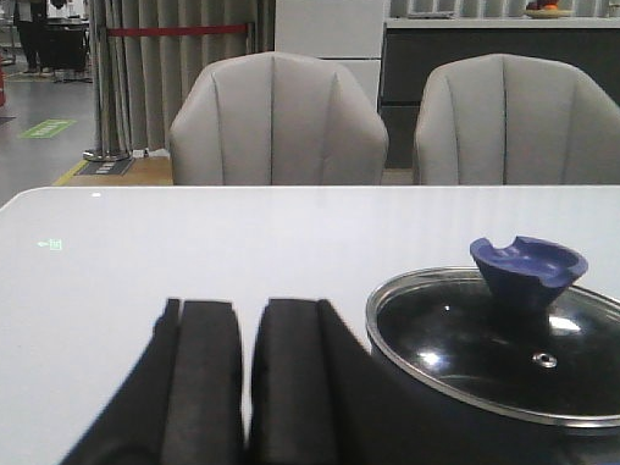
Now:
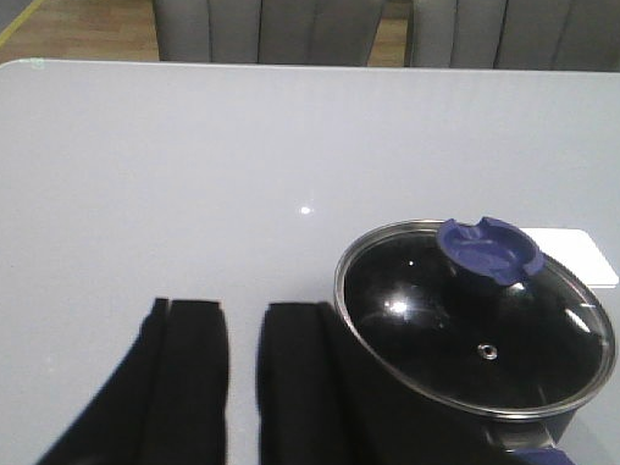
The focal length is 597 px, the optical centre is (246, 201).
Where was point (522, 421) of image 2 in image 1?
[598, 433]
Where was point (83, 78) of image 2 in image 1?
[102, 199]
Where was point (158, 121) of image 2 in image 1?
[174, 229]
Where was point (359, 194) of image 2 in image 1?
[382, 282]
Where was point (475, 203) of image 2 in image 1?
hidden
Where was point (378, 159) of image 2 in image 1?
[398, 254]
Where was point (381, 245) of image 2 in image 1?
[415, 292]
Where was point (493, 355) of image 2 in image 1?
[552, 364]
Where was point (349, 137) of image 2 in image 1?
[366, 238]
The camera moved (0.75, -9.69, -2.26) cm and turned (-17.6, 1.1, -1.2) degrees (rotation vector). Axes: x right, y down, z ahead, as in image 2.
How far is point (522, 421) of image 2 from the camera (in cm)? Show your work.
Same point in image 1: (598, 433)
Lens distortion: small
Corrected for the turn = (598, 433) rotated by (17.6, -1.1, 1.2) degrees = (557, 244)
Shift in y = 244 - 421 = -177 px
Pixels from centre = 244 - 201 = 43 px
Depth = (focal length * move down - pixels from centre * move ahead) / shift = (597 * (-9.69) - 43 * (-2.26)) / (-177) = (-5784.93 - (-97.18)) / (-177) = -5687.75 / (-177) = 32.1 cm
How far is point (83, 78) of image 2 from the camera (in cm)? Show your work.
Same point in image 1: (102, 199)
Lens distortion: small
Corrected for the turn = (102, 199) rotated by (17.6, -1.1, 1.2) degrees = (84, 6)
Shift in y = 6 - 78 = -72 px
Pixels from centre = 6 - 201 = -195 px
Depth = (focal length * move down - pixels from centre * move ahead) / shift = (597 * (-9.69) - (-195) * (-2.26)) / (-72) = (-5784.93 - 440.7) / (-72) = -6225.63 / (-72) = 86.5 cm
